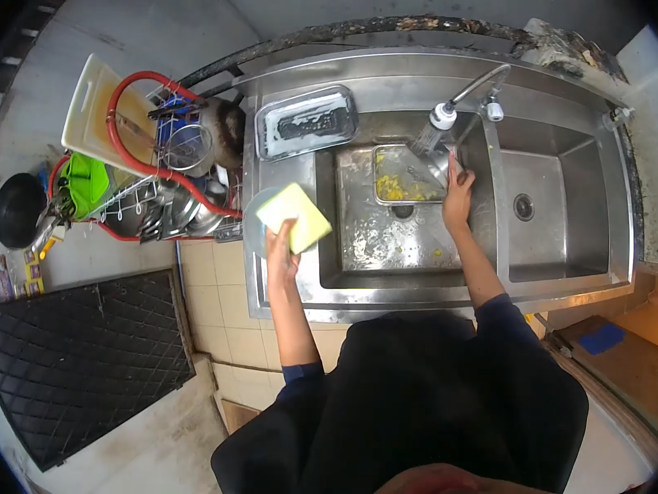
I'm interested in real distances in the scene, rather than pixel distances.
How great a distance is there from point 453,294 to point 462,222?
227mm

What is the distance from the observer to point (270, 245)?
0.432 metres

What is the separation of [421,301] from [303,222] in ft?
1.300

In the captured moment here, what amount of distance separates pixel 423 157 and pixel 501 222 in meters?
0.286

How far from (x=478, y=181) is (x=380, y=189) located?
363mm

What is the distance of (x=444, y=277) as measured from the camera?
2.942 feet

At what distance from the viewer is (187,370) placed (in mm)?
1440

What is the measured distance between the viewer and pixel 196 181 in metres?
0.783

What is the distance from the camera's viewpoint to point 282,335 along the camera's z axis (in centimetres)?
43.7

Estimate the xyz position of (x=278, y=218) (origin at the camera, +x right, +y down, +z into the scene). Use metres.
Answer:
(-0.086, -0.049, 0.425)

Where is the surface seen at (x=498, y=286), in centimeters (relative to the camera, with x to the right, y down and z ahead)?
(32.6, 7.4, 40.4)

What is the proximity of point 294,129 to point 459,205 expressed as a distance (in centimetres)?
51.0

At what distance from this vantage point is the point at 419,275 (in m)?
0.928

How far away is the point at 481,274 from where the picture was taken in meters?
0.418

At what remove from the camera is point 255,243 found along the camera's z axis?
648mm

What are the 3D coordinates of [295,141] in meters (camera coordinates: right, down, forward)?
(-0.098, -0.309, 0.694)

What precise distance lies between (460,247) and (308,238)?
12.13 inches

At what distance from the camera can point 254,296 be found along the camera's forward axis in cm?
72.7
